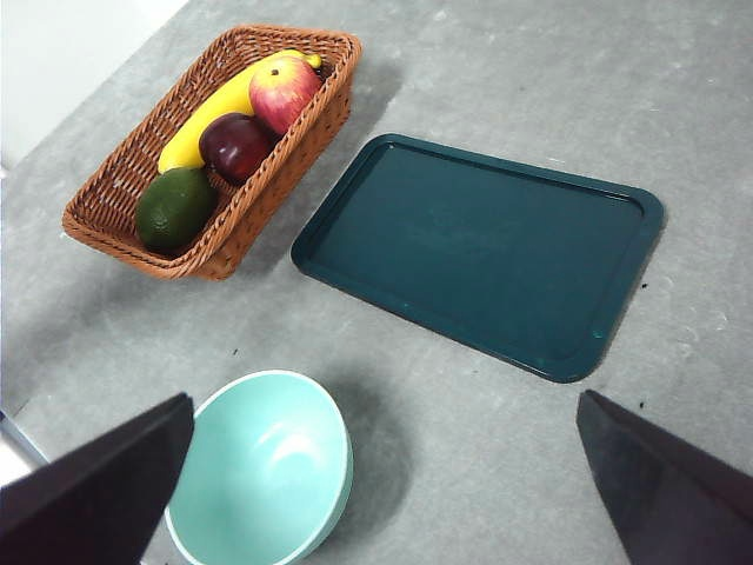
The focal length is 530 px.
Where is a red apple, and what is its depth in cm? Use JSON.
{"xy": [285, 92], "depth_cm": 48.7}
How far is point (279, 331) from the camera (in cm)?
43.6
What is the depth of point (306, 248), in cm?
46.9
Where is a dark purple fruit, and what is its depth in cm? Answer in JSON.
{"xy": [237, 144], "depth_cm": 48.4}
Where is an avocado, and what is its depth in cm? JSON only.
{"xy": [175, 207], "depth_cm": 47.0}
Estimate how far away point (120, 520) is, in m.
0.10
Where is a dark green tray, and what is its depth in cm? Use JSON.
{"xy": [481, 253], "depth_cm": 41.3}
